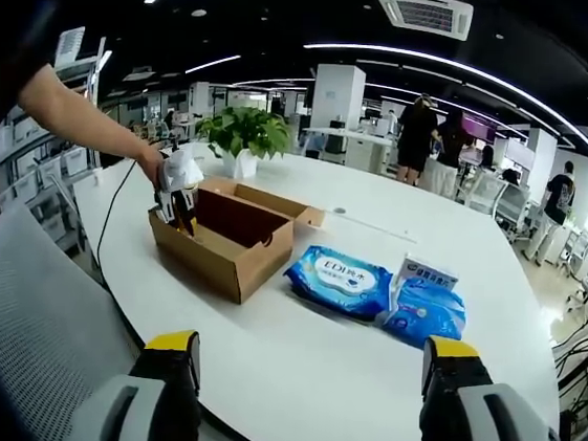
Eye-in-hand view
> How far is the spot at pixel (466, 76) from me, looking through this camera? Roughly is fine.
3049 millimeters
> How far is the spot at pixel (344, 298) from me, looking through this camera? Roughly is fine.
320 millimeters
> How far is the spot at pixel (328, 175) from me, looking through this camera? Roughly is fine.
1010 millimeters
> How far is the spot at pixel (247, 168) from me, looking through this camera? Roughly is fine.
881 millimeters
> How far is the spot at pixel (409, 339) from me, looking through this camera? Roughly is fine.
271 millimeters
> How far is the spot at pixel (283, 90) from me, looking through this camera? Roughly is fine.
5687 millimeters
